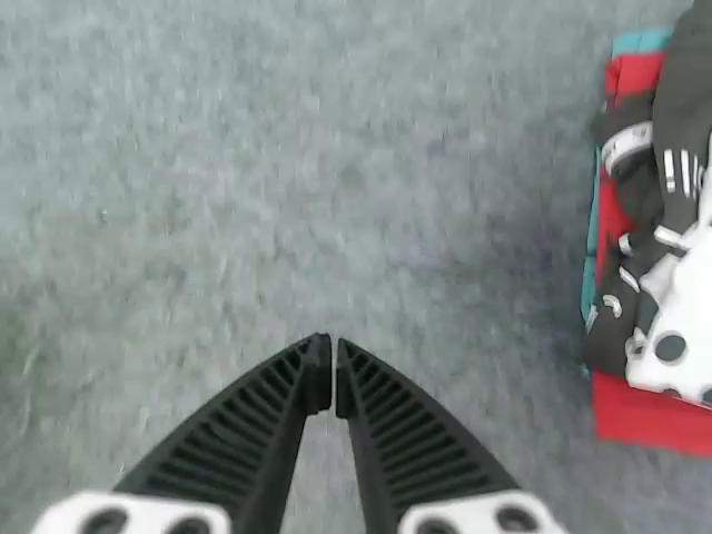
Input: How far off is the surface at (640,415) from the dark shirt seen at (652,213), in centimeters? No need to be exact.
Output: 8cm
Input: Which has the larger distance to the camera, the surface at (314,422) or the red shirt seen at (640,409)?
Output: the surface at (314,422)
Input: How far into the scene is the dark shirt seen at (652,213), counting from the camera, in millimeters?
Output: 197mm
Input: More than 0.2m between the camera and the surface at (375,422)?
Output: no
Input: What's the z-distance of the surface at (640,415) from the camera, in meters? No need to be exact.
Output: 0.20m
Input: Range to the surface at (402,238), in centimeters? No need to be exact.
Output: 26cm
